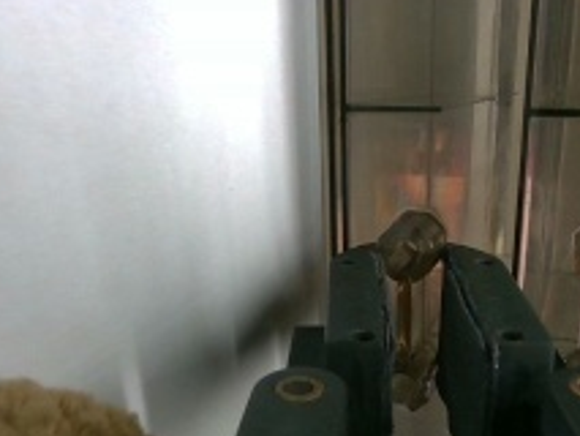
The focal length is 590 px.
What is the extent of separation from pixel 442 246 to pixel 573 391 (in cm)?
3.6

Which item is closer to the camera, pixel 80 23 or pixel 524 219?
pixel 80 23

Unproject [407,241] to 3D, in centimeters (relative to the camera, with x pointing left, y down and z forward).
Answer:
(-1.9, 0.4, 9.3)

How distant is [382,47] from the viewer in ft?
0.30

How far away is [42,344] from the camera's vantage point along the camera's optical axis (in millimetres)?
63

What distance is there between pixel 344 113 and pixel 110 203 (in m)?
0.04

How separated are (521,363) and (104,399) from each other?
0.05 metres

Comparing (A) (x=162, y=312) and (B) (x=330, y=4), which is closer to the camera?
(A) (x=162, y=312)

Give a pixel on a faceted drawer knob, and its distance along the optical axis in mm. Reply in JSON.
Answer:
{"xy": [409, 241], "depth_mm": 93}

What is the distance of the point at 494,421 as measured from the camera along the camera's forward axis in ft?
0.23

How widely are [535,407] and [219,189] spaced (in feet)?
0.17

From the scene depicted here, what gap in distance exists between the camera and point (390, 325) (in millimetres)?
85

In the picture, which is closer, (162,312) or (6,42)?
(6,42)

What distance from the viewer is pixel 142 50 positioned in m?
0.07

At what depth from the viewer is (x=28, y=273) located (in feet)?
0.20

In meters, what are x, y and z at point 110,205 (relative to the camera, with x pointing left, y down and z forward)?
(0.020, -0.001, 0.071)

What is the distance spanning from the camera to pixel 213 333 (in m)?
0.09

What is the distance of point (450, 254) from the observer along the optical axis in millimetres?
91
